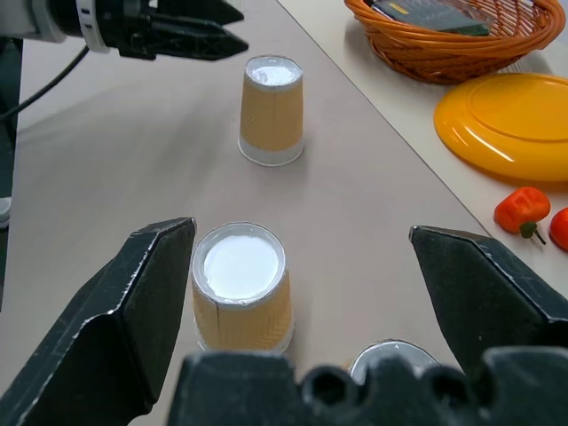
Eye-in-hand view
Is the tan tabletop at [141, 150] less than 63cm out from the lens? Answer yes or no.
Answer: yes
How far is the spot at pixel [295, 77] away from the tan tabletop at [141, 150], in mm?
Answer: Looks like 168mm.
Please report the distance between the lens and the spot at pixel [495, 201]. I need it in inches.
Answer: 13.3in, roughly.
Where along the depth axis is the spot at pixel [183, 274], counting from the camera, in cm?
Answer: Its depth is about 8.9cm.
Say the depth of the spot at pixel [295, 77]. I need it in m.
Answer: Roughly 0.304m from the viewpoint.
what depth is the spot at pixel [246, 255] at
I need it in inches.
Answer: Somewhere near 7.6in.
